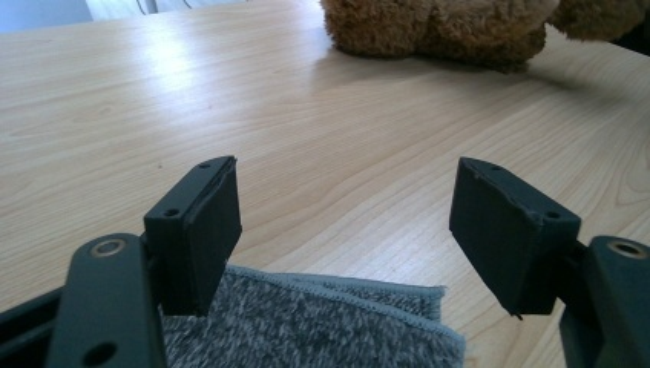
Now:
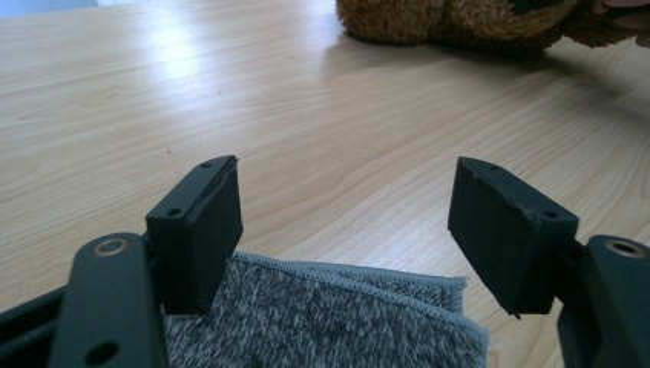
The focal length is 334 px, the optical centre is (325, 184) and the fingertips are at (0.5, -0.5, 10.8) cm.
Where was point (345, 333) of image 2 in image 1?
[328, 342]
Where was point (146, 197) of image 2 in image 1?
[138, 211]
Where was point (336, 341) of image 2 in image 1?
[319, 350]
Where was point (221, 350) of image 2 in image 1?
[209, 360]
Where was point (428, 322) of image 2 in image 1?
[407, 331]
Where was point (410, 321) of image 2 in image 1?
[390, 329]
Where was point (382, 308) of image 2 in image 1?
[364, 318]
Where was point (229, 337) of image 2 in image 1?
[216, 348]
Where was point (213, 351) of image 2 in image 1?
[201, 362]
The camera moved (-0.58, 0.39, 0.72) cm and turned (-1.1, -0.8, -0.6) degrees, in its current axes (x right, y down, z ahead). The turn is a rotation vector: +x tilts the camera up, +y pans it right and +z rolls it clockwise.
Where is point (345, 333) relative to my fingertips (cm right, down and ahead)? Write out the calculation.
Match in image 1: (328, 342)
Lens distortion: small
With the camera's turn undone = (328, 342) rotated by (1.1, 0.8, 0.6) degrees = (331, 334)
Parallax in x = 331 − 345 = -14 px
Pixels from centre = 331 − 325 = 6 px
Depth = (focal length × move right − pixels from centre × move ahead) ÷ parallax = (334 × (-0.58) − 6 × 0.72) ÷ (-14) = (-193.72 − 4.32) ÷ (-14) = -198.04 ÷ (-14) = 14.1 cm
Right of the camera = (x − centre x) × depth ÷ focal length = (345 − 325) × 14.1 ÷ 334 = 0.8 cm
Down from the camera = (y − centre y) × depth ÷ focal length = (333 − 184) × 14.1 ÷ 334 = 6.3 cm
Offset = (right, down, depth) − fingertips = (0.8, 6.3, 14.1) − (0.5, -0.5, 10.8) = (0.3, 6.8, 3.3) cm
Is that point where the fingertips would close? no
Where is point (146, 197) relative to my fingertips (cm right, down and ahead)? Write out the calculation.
Match in image 1: (138, 211)
Lens distortion: small
With the camera's turn undone = (138, 211) rotated by (1.1, 0.8, 0.6) degrees = (144, 202)
Parallax in y = 202 − 197 = 5 px, too small to triangulate
Estimated depth ≈ 20.1 cm
Right of the camera = (x − centre x) × depth ÷ focal length = (146 − 325) × 20.1 ÷ 334 = -10.8 cm
Down from the camera = (y − centre y) × depth ÷ focal length = (197 − 184) × 20.1 ÷ 334 = 0.8 cm
Offset = (right, down, depth) − fingertips = (-10.8, 0.8, 20.1) − (0.5, -0.5, 10.8) = (-11.3, 1.3, 9.3) cm
Is that point where the fingertips would close? no
